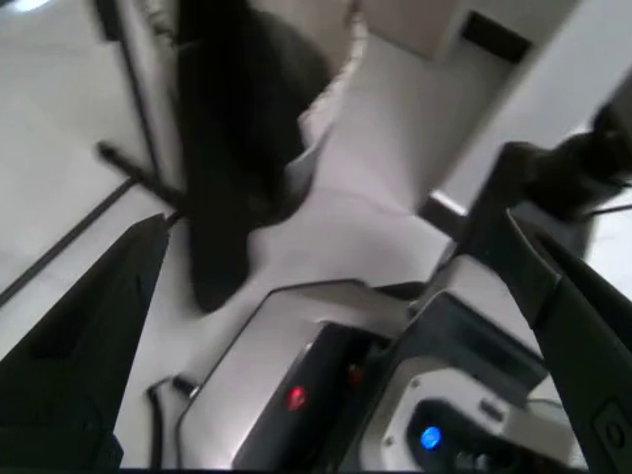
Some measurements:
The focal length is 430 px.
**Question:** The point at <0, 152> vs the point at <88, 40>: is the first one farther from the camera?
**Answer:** no

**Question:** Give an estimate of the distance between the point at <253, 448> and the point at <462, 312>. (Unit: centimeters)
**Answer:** 33.8 cm

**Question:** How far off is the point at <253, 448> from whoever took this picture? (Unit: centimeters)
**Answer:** 57.1 cm

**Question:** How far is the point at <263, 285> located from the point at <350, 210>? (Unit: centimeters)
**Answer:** 29.6 cm

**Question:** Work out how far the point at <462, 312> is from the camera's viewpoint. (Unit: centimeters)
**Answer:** 43.7 cm

